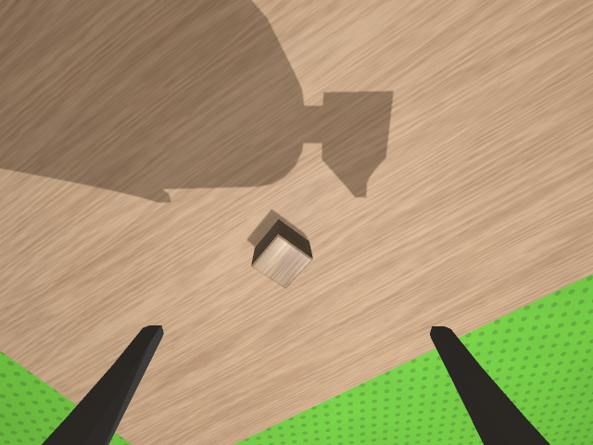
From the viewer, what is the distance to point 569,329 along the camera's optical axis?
9.88 inches

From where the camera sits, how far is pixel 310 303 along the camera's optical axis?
22.6 centimetres

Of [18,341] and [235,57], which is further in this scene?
[18,341]

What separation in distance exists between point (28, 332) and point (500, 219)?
0.38 meters

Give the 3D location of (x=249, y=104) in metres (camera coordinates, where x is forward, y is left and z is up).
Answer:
(0.170, 0.028, 0.072)

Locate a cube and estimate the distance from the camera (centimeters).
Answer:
[282, 254], 17.7 centimeters

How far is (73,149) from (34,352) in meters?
0.18

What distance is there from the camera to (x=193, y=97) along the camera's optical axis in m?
0.17

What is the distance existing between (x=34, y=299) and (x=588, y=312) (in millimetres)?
456

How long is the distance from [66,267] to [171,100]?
0.478ft

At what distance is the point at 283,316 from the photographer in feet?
0.75

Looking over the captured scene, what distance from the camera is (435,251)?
0.21m

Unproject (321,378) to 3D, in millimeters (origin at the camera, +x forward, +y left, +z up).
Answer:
(258, -23, -144)

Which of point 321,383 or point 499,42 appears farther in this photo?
point 321,383

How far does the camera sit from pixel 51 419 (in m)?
0.26

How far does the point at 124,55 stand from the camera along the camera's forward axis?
0.518 feet

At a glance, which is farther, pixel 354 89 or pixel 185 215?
pixel 185 215

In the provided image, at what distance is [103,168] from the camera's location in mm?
180
